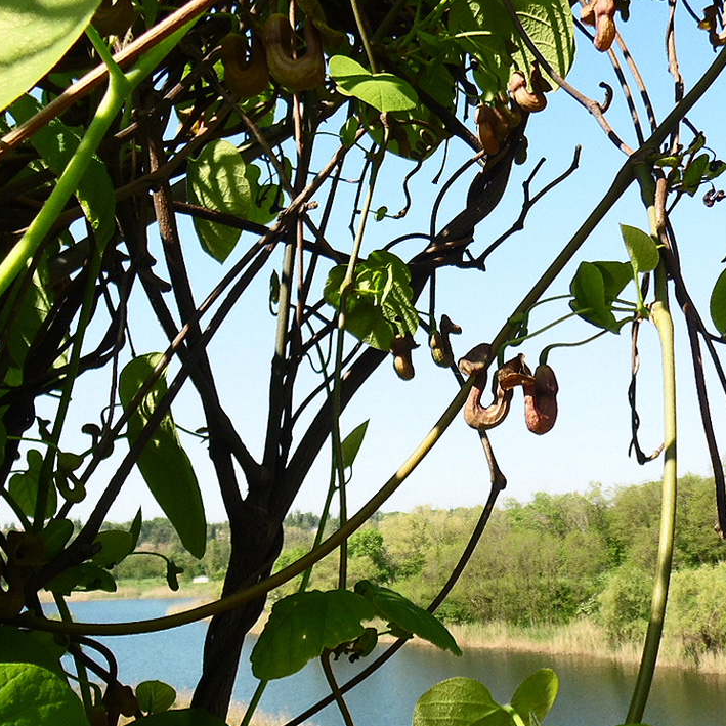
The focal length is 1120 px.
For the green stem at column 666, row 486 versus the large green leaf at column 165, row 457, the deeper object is the large green leaf.
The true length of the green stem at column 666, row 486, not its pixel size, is 20.2 cm.
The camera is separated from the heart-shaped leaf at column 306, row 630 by 47.3 cm.
